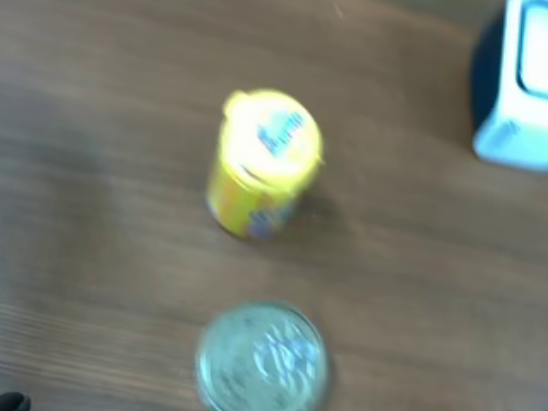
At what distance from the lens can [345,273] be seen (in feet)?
1.288

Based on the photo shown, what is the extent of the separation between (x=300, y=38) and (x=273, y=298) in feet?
0.758

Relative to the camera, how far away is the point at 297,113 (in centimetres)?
31.8

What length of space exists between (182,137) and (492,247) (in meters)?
0.254

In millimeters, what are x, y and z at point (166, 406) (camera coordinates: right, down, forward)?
(-63, 120, 331)

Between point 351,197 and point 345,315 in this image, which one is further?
point 351,197

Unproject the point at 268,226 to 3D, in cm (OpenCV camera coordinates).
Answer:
(-0.3, 1.4, 36.7)

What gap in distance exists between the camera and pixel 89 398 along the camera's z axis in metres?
0.325

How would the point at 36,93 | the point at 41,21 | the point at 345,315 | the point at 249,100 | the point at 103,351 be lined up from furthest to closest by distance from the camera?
the point at 41,21 > the point at 36,93 > the point at 345,315 > the point at 103,351 > the point at 249,100

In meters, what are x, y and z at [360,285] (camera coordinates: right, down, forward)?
(0.062, 0.057, 0.391)

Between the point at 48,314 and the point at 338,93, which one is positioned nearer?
the point at 48,314

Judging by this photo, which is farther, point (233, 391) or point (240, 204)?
point (240, 204)

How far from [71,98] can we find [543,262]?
0.383m

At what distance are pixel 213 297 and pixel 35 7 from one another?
0.849 ft

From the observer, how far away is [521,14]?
0.428 m

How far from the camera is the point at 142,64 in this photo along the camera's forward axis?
1.417 ft

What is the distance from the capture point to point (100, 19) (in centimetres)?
44.1

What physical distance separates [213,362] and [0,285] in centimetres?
13.7

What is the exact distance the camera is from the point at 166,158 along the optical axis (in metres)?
0.401

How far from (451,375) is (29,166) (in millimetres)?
318

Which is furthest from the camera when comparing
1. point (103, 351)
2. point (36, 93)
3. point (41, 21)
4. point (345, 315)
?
point (41, 21)

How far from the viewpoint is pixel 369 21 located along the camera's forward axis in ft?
1.658

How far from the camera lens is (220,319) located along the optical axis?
1.180 ft
